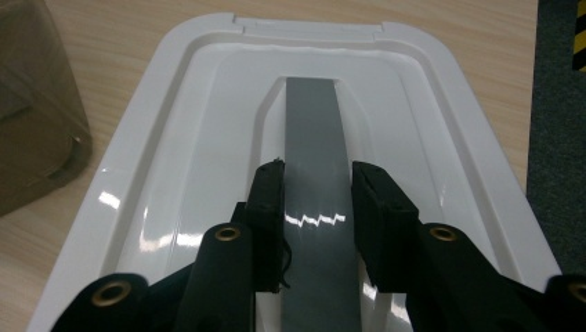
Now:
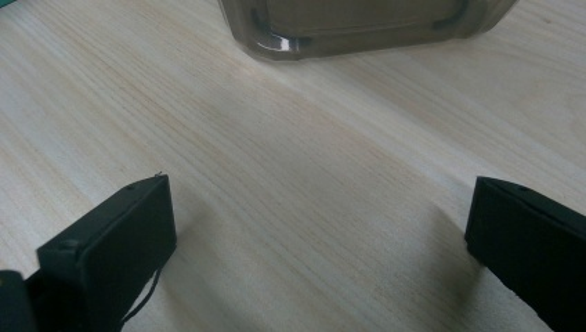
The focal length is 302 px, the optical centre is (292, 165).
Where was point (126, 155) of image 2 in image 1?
out of view
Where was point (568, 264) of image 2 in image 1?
on the gripper
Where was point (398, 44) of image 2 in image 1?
[26, 203]
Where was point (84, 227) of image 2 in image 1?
on the gripper
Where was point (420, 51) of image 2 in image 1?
[42, 203]
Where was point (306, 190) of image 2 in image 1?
out of view
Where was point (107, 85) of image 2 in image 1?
out of view
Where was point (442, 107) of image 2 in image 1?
[48, 248]
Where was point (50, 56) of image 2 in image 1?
out of view
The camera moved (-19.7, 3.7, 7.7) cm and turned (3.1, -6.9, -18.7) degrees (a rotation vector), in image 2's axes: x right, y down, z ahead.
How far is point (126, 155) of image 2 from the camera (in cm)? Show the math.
Match in image 1: out of view, so can't triangulate
Depth ≈ 11.2 cm
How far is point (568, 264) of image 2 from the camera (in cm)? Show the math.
Match in image 1: it moves with the camera, so can't triangulate
Depth ≈ 5.8 cm
